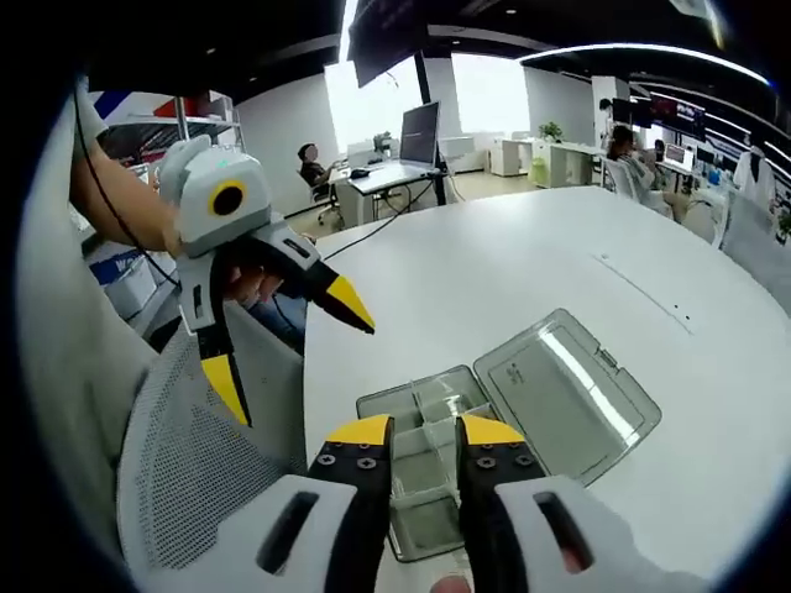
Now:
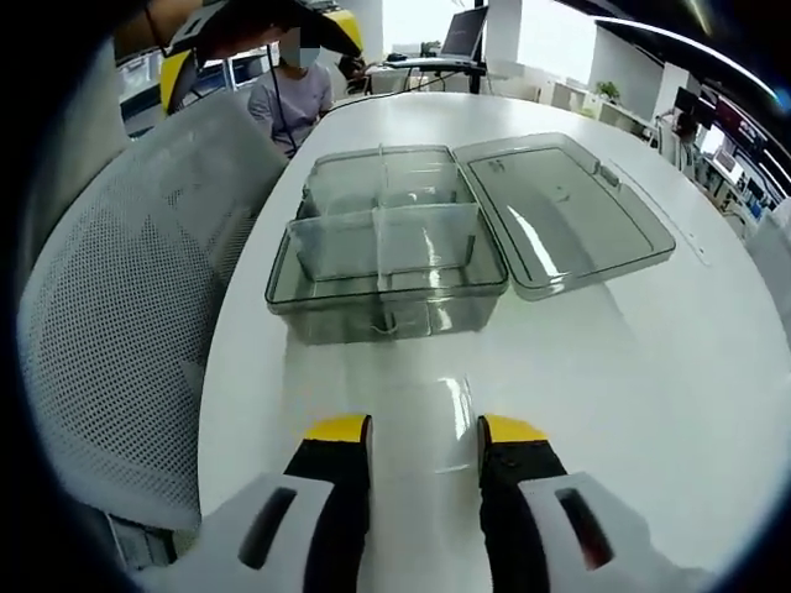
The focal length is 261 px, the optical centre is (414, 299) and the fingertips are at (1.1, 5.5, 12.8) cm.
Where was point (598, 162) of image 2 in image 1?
[599, 346]
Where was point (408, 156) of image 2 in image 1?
[435, 381]
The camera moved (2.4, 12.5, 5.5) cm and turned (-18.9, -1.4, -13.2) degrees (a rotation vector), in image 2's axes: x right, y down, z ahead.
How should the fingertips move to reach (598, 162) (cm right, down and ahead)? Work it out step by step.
Same point in image 1: (599, 346)
Lens distortion: too large to triangulate
Depth ~ 15.1 cm
Right of the camera ~ 15.0 cm
Down from the camera ~ -11.2 cm
Offset = (right, down, depth) - fingertips = (15.0, -11.2, 15.1) - (1.1, 5.5, 12.8) = (13.9, -16.7, 2.3) cm
Between the fingers? no
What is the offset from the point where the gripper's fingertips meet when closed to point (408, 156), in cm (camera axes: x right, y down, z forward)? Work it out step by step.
Same point in image 1: (435, 381)
Lens distortion: too large to triangulate
Depth ~ 20.5 cm
Right of the camera ~ -0.6 cm
Down from the camera ~ -12.6 cm
Offset = (right, down, depth) - fingertips = (-0.6, -12.6, 20.5) - (1.1, 5.5, 12.8) = (-1.7, -18.1, 7.7) cm
Between the fingers? no
